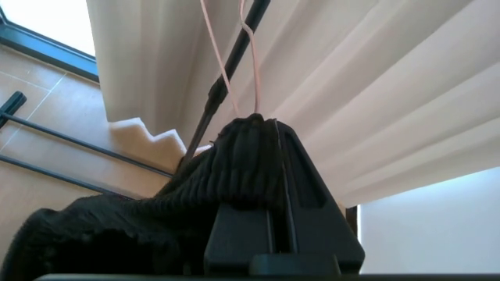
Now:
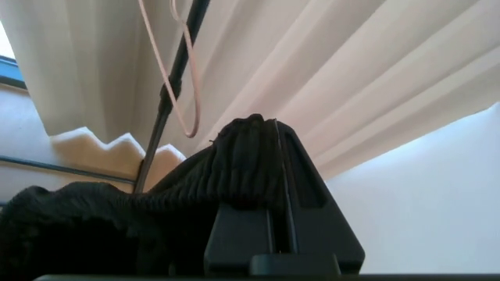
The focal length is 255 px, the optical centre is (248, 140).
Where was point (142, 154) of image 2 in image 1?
[183, 151]
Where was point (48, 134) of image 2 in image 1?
[108, 120]
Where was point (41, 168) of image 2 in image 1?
[97, 150]
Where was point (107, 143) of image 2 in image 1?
[154, 135]
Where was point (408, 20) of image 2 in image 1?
[474, 43]
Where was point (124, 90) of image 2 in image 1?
[177, 89]
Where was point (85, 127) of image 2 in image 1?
[139, 118]
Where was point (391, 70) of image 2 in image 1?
[449, 95]
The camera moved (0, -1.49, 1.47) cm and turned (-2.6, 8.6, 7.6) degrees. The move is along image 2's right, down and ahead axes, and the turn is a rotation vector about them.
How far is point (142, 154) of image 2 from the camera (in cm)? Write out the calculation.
In image 1: (183, 151)
Lens distortion: small
Without the rotation = (183, 151) rotated by (2.6, -8.6, -7.6) degrees = (142, 151)
Disparity in y = 151 - 154 = -3 px, too small to triangulate
Estimated depth ~ 123.0 cm
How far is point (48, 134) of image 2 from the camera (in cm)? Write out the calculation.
In image 1: (108, 120)
Lens distortion: small
Without the rotation = (108, 120) rotated by (2.6, -8.6, -7.6) degrees = (50, 129)
Disparity in y = 129 - 134 = -5 px, too small to triangulate
Estimated depth ~ 104.2 cm
